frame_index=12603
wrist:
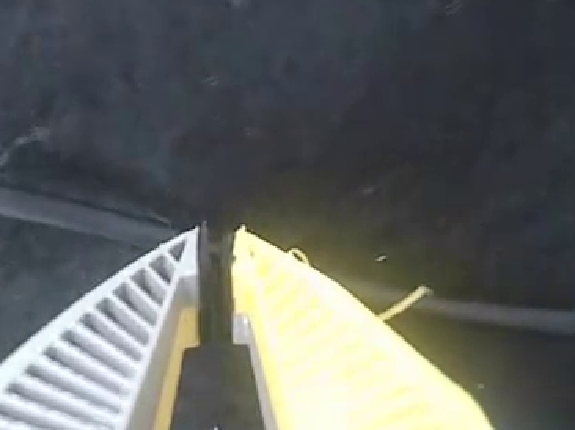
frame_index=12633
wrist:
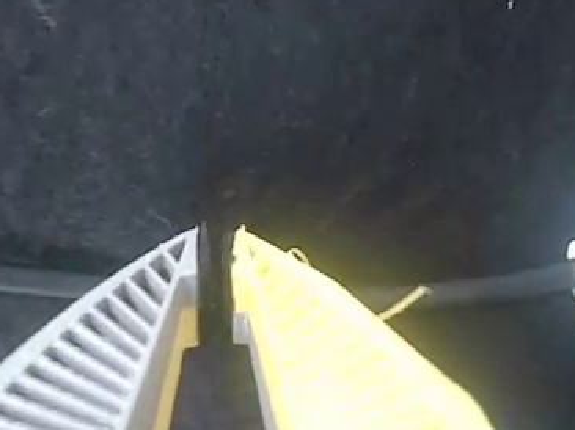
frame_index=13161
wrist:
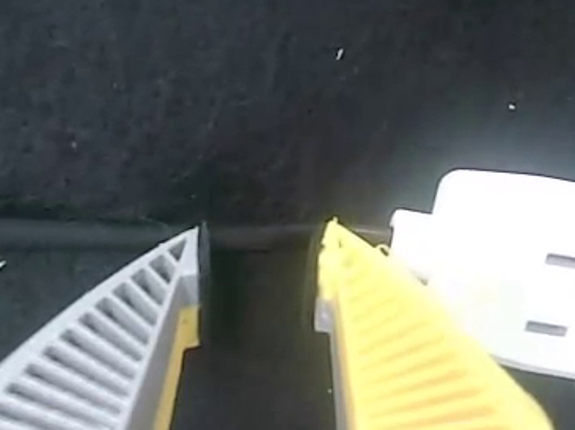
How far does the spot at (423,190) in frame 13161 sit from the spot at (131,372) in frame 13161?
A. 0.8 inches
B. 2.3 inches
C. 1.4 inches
B
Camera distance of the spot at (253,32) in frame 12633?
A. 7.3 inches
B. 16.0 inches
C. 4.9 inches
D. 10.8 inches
C
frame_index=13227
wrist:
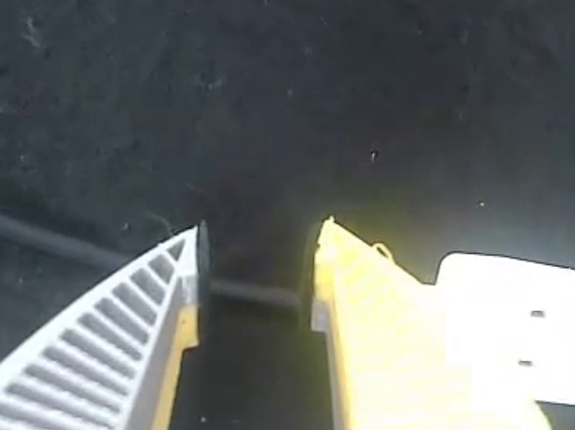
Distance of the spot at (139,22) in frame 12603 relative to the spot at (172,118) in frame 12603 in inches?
0.7 inches
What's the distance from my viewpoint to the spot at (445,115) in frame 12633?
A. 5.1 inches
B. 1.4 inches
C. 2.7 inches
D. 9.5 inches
A
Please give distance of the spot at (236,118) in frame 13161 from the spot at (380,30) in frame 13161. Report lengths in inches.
1.1 inches
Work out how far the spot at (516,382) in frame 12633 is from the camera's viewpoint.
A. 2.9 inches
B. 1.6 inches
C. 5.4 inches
C
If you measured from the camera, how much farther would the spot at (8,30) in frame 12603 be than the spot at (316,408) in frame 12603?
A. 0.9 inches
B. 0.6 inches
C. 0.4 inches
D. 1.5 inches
D
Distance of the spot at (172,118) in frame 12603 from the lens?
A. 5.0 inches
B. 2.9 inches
A
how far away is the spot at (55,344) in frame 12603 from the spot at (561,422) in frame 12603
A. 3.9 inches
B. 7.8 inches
A
